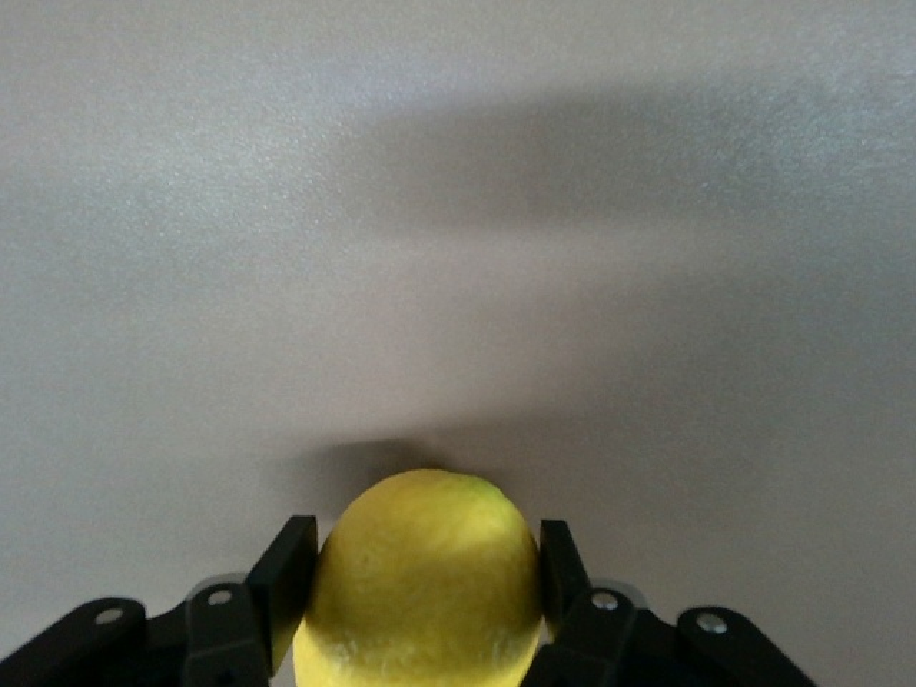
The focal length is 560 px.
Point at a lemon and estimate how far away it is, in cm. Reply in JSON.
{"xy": [424, 600], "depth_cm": 11.7}
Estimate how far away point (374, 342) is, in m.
0.161
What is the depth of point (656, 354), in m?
0.161
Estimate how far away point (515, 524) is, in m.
0.137
